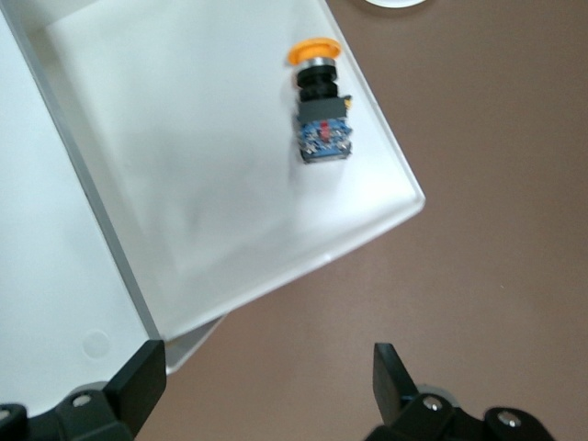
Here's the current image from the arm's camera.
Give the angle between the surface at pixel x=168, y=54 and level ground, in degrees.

4

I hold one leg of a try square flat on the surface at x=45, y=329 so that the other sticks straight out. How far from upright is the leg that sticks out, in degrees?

1

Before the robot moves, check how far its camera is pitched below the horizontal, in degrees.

86

